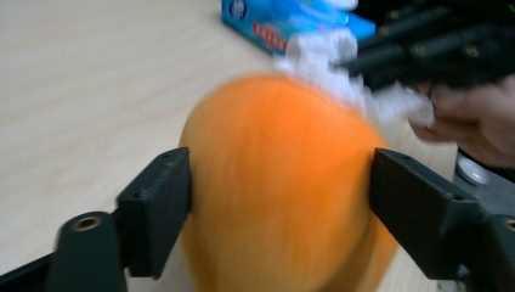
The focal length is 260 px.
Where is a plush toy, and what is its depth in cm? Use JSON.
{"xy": [284, 234], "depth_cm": 8.5}
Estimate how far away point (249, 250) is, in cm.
8.6
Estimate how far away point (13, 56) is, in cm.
23.7
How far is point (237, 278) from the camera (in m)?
0.086
